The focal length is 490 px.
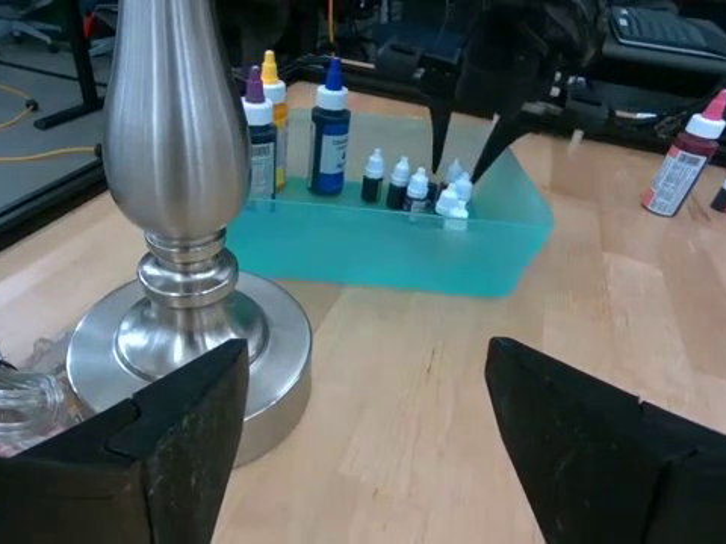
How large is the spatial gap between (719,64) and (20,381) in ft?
3.57

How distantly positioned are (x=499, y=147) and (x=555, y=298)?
0.422 ft

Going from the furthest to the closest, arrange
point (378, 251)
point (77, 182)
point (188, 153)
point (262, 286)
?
point (77, 182)
point (378, 251)
point (262, 286)
point (188, 153)

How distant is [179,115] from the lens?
169 mm

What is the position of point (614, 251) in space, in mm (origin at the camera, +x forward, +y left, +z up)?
(453, -224, 18)

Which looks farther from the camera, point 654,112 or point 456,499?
point 654,112

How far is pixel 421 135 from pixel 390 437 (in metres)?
0.29

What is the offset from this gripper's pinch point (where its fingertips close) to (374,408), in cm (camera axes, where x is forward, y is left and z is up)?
(16.6, -0.4, -5.7)

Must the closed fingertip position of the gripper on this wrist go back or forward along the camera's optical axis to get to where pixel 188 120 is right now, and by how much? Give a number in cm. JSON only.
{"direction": "forward", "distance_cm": 6.1}

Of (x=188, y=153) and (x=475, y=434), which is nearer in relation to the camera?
(x=188, y=153)

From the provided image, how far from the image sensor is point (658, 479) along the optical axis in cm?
6.6

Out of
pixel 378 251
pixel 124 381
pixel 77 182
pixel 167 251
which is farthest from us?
pixel 77 182

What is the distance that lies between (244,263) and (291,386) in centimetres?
14.0

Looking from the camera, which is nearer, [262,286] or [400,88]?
[262,286]

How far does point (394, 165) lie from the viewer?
1.546 feet

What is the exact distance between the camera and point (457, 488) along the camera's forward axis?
244 mm

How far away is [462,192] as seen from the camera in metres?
0.41

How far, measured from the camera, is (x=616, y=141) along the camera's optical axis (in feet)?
2.25

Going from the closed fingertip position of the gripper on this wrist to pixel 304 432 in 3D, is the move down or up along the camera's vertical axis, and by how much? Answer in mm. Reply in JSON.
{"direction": "down", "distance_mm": 65}

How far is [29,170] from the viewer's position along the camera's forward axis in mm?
2107

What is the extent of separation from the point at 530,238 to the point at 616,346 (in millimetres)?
100

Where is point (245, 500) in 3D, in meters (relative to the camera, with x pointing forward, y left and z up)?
(0.223, 0.055, -0.107)

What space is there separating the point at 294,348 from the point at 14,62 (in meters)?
4.08

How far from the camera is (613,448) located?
74mm

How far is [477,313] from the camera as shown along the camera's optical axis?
357 millimetres

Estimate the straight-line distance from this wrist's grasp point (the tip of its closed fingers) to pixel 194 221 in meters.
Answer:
0.11

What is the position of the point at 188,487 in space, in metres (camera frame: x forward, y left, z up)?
(0.068, 0.025, -0.031)
